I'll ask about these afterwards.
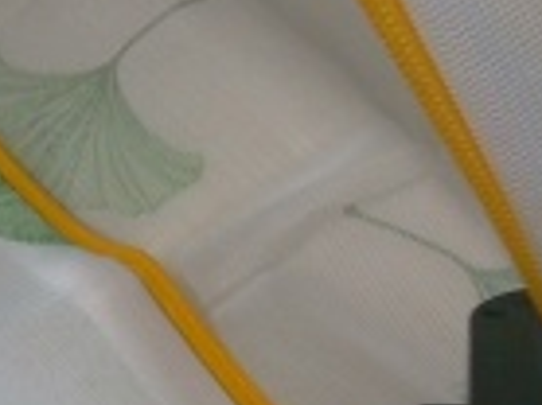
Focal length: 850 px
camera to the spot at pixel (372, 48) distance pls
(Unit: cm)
20.1 cm.
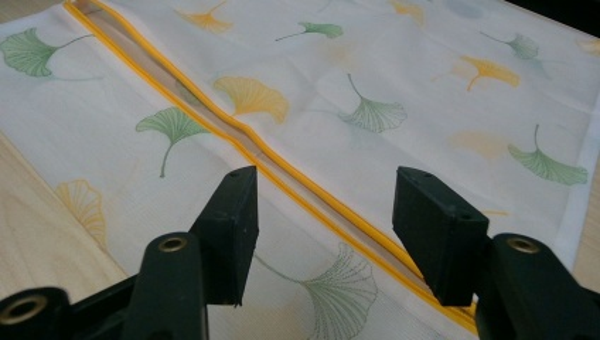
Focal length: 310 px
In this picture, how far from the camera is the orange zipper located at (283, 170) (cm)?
18.6 cm.
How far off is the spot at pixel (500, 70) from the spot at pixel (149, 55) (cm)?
31.3 cm.
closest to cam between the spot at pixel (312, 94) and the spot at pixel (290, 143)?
The spot at pixel (290, 143).
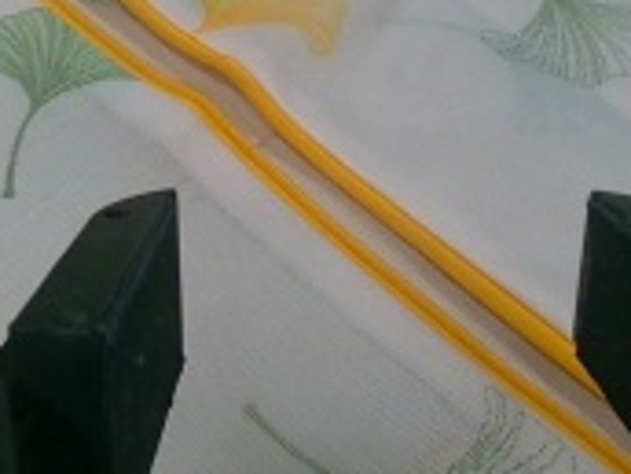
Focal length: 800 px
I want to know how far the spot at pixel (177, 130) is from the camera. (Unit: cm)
17.9 cm.
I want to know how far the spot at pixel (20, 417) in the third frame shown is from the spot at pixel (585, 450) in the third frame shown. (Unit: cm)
11.3 cm.
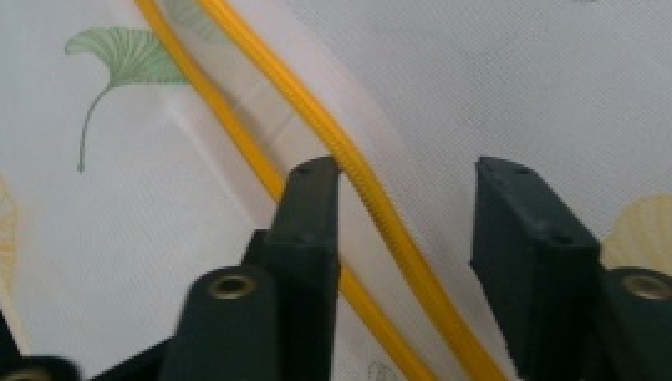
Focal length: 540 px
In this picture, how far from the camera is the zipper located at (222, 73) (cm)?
18.4 cm.
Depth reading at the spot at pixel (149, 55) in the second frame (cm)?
23.4 cm.
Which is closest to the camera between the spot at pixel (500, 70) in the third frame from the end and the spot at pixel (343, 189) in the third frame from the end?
The spot at pixel (343, 189) in the third frame from the end.
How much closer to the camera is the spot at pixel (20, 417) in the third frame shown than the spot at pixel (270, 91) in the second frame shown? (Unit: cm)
15.5 cm.
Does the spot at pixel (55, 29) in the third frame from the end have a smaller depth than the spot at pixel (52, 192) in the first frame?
No.
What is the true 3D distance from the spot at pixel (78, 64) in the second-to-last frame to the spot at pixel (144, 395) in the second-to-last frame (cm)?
12.5 cm.
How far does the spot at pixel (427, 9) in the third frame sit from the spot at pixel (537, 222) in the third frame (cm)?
6.9 cm.
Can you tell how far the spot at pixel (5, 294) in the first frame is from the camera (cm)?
18.4 cm.
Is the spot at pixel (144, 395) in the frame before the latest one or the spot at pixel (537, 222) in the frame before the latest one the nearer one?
The spot at pixel (144, 395) in the frame before the latest one.
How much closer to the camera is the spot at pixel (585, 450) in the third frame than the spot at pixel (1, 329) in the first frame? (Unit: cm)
2.9 cm.
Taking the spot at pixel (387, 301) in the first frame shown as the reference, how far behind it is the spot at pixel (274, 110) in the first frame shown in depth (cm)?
3.2 cm.
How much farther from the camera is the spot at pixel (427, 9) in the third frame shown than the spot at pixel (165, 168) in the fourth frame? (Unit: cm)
3.3 cm.
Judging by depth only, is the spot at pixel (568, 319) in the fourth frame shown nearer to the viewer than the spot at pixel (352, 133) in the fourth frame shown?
Yes.
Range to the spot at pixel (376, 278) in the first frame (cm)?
16.8 cm.
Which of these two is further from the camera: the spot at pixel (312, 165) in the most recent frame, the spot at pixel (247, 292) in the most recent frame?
The spot at pixel (312, 165) in the most recent frame.
